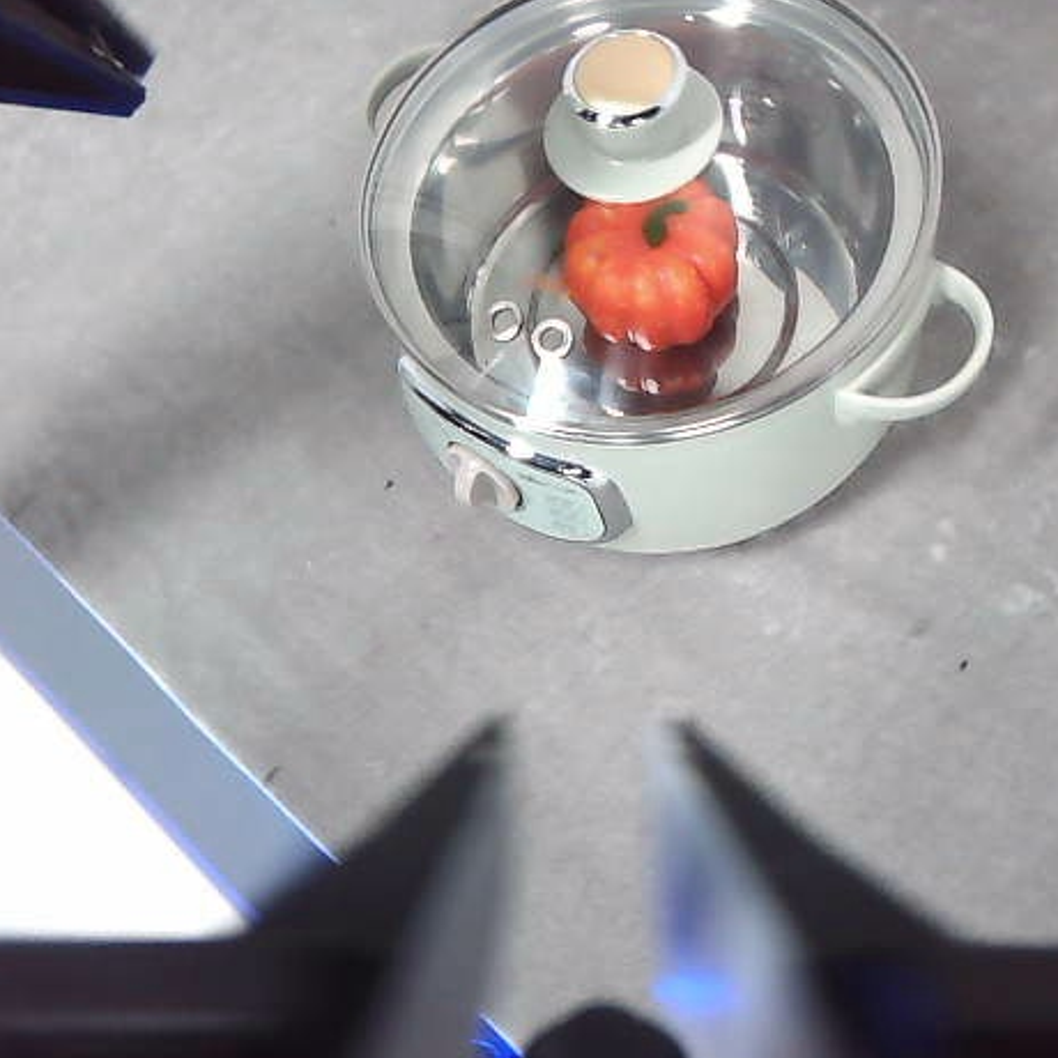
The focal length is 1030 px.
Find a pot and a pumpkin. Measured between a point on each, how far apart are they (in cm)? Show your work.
Pot: pixel (753, 488), depth ≈ 43.7 cm
Pumpkin: pixel (649, 267), depth ≈ 45.6 cm
Gap across the image ≈ 10.7 cm
Depth gap = 45.6 - 43.7 = 1.9 cm
Total distance = √(gap across the image² + depth gap²) = √(10.7² + 1.9²) = 10.9 cm
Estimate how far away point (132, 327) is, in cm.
61.5
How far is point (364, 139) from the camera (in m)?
0.646
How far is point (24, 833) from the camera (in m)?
0.500
